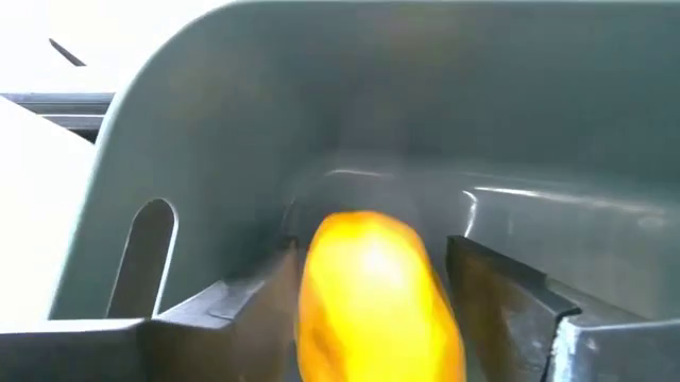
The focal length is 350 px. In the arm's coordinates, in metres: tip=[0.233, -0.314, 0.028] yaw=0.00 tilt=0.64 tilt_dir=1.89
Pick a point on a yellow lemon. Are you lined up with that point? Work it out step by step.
Yellow lemon: pixel (371, 302)
Spot straight below the gripper: (379, 250)
Offset right in the picture ≈ -0.001 m
Offset up in the picture ≈ -0.015 m
Picture right, in the arm's axes = (cos(yaw), sin(yaw)) = (cos(0.00), sin(0.00)) = (1.000, 0.000)
Picture up, in the arm's axes = (-sin(yaw), cos(yaw)) = (0.000, 1.000)
Move = offset right × picture right + offset up × picture up = -0.001 × (1.000, 0.000) + (-0.015) × (0.000, 1.000) = (-0.001, -0.015) m
Goal = tip + move = (0.233, -0.314) + (-0.001, -0.015) = (0.232, -0.329) m
Distance to move = √((-0.001)² + (-0.015)²) = 0.015 m
Lined up (within 0.02 m)? 0.015 < 0.02, so yes
